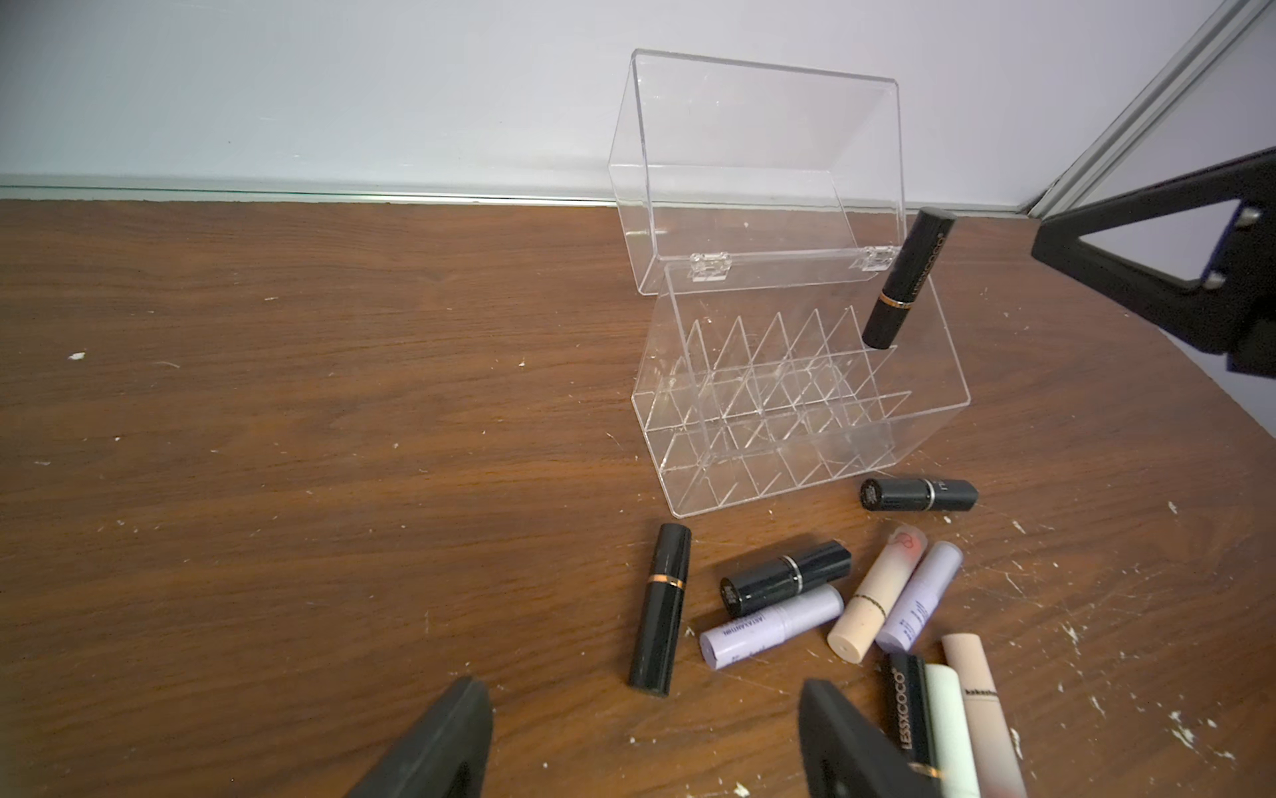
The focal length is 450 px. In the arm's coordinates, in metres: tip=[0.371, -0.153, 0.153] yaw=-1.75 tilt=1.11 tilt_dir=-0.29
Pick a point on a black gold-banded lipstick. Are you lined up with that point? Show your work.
Black gold-banded lipstick: at (932, 223)
Where the gripper would land, going straight down: (578, 738)
Gap right in the image ≈ 0.171 m
Gap up in the image ≈ 0.223 m
Image right, in the arm's axes = (cos(yaw), sin(yaw)) = (cos(-1.75), sin(-1.75)) = (-0.178, -0.984)
Image up, in the arm's axes = (-sin(yaw), cos(yaw)) = (0.984, -0.178)
Move = gap right * image right + gap up * image up = 0.171 * (-0.178, -0.984) + 0.223 * (0.984, -0.178) = (0.189, -0.208) m
Goal = tip + move = (0.371, -0.153) + (0.189, -0.208) = (0.560, -0.361) m
Distance to move = sqrt(0.189^2 + (-0.208)^2) = 0.281 m
Lined up (within 0.02 m)? 0.281 >= 0.02, so no
